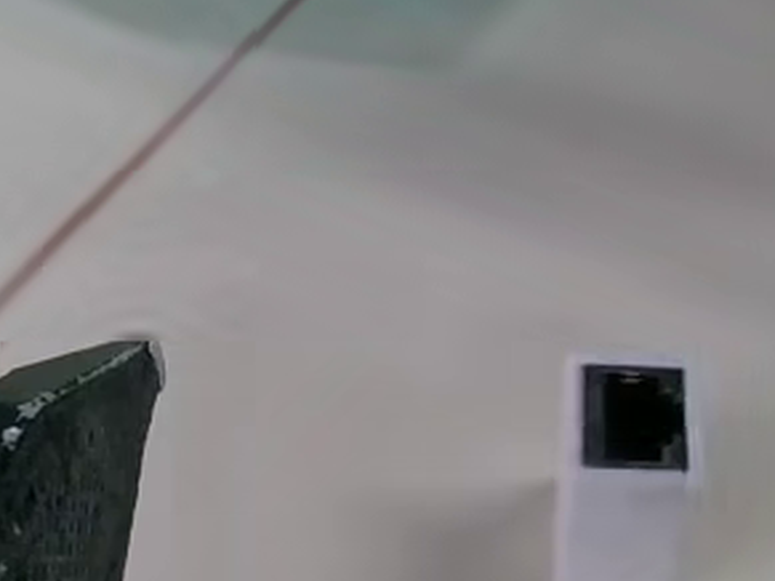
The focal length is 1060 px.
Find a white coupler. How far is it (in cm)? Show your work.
Pixel: (629, 470)
Edges: (560, 475), (704, 482)
Span in pixels = sqrt((704 - 560)^2 + (482 - 475)^2) = 144 px
Physical span ≈ 1.7 cm
Distance from the camera = focal length * physical span / span in pixels = 1060 * 1.7 / 144 = 12.5 cm
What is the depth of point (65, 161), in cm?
21.9
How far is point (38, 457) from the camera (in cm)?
7.3
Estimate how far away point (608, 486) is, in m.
0.127
